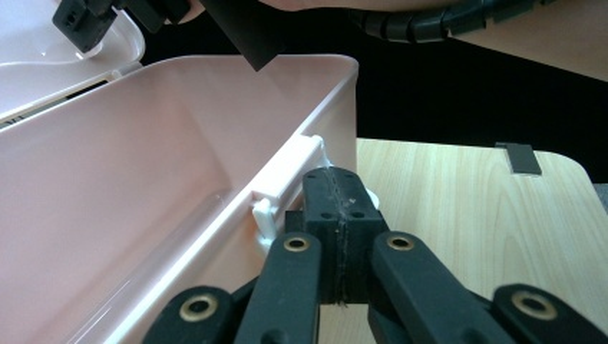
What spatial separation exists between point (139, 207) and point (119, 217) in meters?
0.02

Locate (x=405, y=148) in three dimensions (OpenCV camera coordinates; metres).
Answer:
(0.104, -0.025, 0.321)

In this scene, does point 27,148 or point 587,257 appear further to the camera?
point 587,257

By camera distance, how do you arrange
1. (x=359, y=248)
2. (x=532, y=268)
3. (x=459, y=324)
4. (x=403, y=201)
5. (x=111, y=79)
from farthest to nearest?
1. (x=403, y=201)
2. (x=111, y=79)
3. (x=532, y=268)
4. (x=359, y=248)
5. (x=459, y=324)

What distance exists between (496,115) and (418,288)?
0.77 meters

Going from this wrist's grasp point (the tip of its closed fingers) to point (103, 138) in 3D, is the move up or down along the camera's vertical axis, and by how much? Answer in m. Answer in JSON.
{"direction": "up", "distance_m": 0.030}

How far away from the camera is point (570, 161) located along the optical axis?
27.2 cm

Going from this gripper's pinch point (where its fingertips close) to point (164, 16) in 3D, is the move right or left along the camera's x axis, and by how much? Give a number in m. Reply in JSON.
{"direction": "left", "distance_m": 0.089}

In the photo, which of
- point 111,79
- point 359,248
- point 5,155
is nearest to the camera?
point 359,248

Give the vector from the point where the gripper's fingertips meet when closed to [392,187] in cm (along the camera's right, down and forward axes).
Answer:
(6.9, 0.6, 16.3)

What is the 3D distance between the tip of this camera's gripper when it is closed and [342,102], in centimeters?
5.1

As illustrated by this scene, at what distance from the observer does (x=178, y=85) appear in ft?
0.79

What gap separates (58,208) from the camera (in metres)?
0.18

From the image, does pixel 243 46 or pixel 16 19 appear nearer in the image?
pixel 243 46

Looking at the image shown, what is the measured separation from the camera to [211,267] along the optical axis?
0.07m

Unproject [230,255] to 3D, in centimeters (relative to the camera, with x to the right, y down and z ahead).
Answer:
(-1.8, 2.1, 7.8)

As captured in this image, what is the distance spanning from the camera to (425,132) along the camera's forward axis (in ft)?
2.51

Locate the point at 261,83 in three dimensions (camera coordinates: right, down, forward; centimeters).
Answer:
(-2.9, -6.1, 21.5)

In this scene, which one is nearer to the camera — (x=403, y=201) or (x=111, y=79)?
(x=111, y=79)

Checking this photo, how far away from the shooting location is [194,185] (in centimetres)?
27.7

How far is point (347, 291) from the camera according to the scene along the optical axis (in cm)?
8.0

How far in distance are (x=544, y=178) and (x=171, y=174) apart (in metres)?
0.31

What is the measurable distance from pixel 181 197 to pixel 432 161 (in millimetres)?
233

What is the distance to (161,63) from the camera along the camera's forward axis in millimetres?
229

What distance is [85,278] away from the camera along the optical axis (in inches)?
7.96

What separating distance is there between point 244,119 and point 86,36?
111mm

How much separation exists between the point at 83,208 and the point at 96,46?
0.11m
